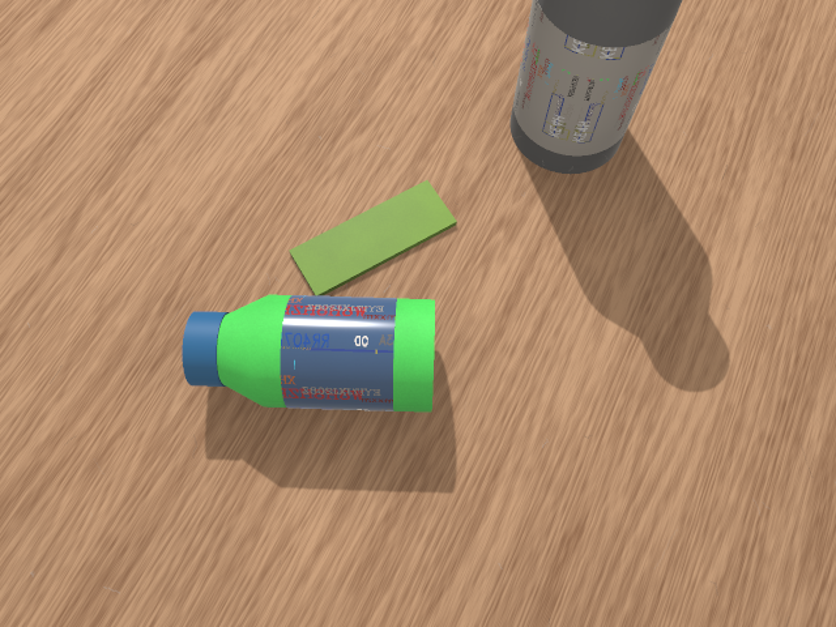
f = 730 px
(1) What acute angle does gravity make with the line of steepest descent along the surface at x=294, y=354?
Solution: Approx. 67 degrees.
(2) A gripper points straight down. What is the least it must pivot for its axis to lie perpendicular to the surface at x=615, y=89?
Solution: Approx. 90 degrees.
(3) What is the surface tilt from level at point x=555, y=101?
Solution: Approx. 90 degrees.
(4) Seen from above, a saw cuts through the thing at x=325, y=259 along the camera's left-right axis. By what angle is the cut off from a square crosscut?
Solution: Approx. 59 degrees.
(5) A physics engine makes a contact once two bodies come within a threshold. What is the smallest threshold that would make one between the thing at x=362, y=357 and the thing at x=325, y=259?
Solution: Approx. 1.6 centimeters.
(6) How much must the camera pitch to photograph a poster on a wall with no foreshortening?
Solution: Approx. 67 degrees.
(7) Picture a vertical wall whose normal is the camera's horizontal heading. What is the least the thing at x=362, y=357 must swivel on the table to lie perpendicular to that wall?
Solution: Approx. 89 degrees.
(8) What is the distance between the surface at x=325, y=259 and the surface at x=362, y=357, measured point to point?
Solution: Approx. 7.6 centimeters.
